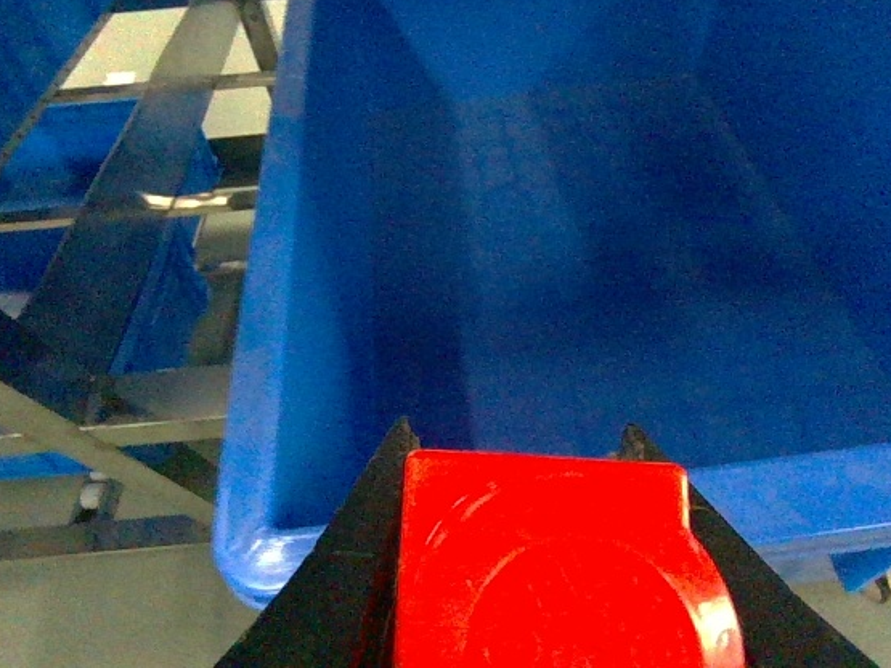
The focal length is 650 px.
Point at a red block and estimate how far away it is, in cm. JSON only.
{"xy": [549, 562], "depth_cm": 6.4}
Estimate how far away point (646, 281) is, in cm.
44.9
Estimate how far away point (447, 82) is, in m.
0.59
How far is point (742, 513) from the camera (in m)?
0.17
